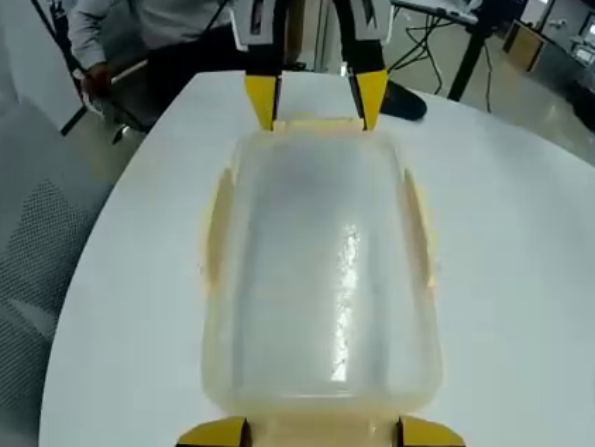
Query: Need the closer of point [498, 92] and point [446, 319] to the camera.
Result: Should be point [446, 319].
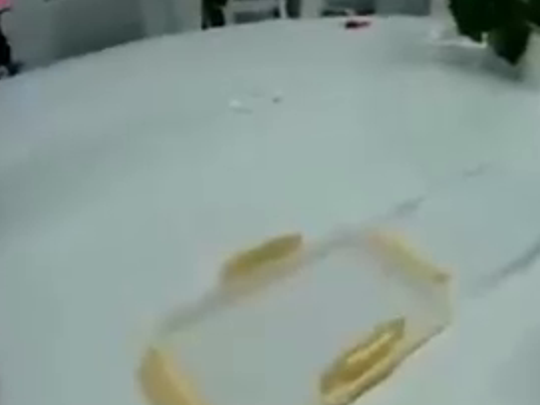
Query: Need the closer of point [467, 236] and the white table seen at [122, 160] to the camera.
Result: Should be point [467, 236].
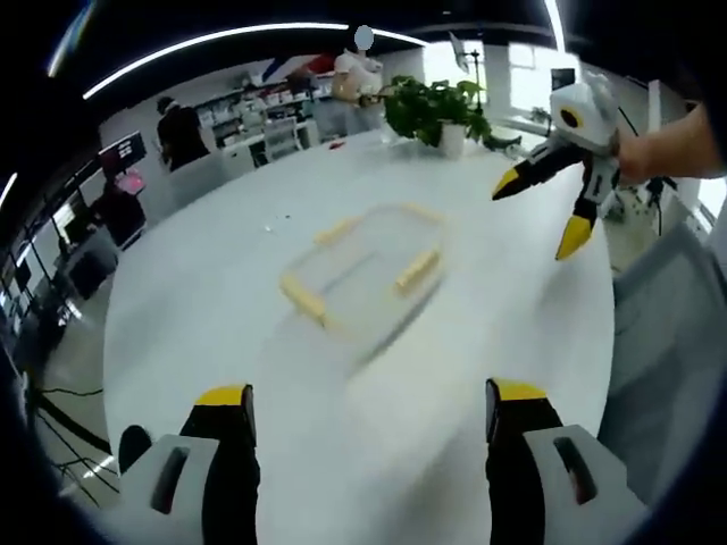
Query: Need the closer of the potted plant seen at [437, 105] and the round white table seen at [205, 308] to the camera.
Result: Should be the round white table.
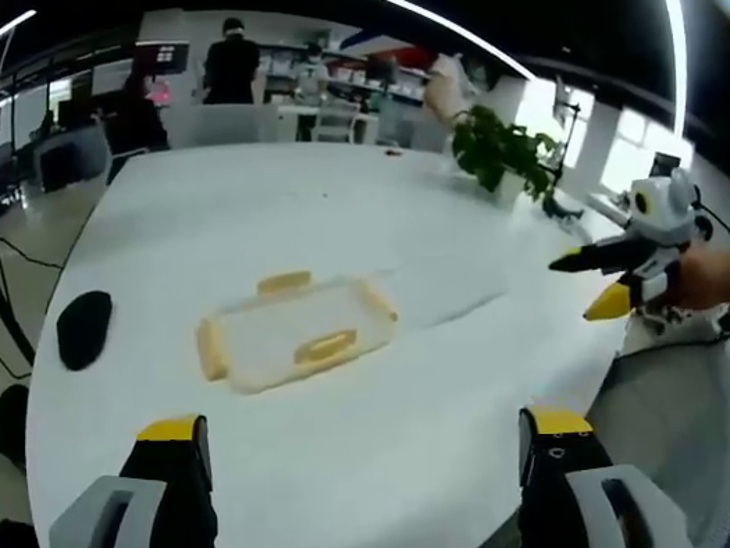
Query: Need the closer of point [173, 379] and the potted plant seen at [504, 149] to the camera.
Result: Should be point [173, 379].
